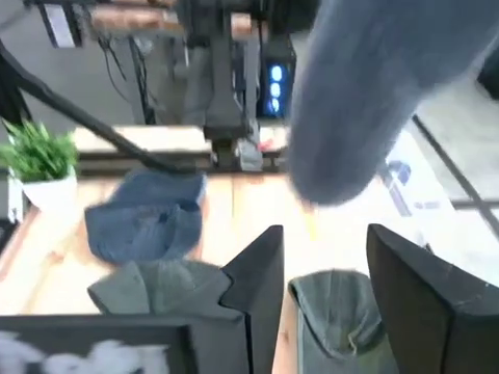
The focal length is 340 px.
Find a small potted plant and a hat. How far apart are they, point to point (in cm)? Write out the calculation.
Small potted plant: pixel (38, 155), depth ≈ 55.0 cm
Hat: pixel (146, 224), depth ≈ 59.5 cm
Gap in the image plane ≈ 19.7 cm
Depth gap = 59.5 - 55.0 = 4.5 cm
Total distance = √(gap in the image plane² + depth gap²) = √(19.7² + 4.5²) = 20.2 cm
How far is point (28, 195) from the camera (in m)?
0.583
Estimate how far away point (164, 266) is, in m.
0.532
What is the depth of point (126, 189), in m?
0.629
